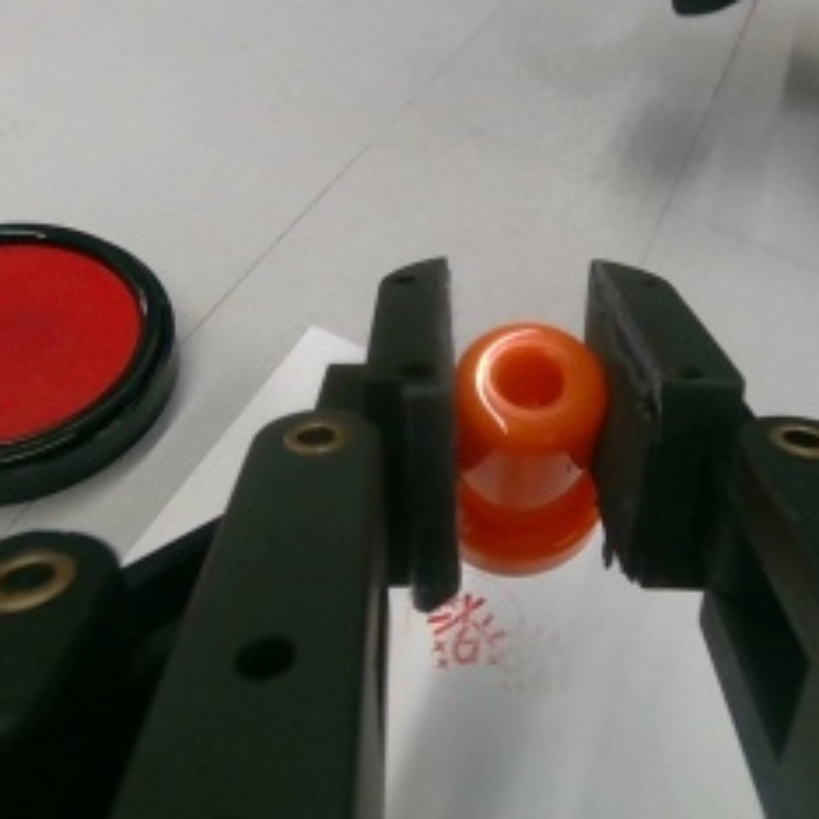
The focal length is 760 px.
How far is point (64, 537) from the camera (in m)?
0.062
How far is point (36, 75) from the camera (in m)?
0.232
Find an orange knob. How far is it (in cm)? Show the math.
Location: (530, 376)
Endpoints: (530, 323), (530, 572)
Apparent size = 572 - 323 = 249 px
Actual size: about 3.2 cm
Distance from the camera = focal length * actual size / apparent size = 760 * 3.2 / 249 = 9.8 cm
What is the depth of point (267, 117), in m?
0.238
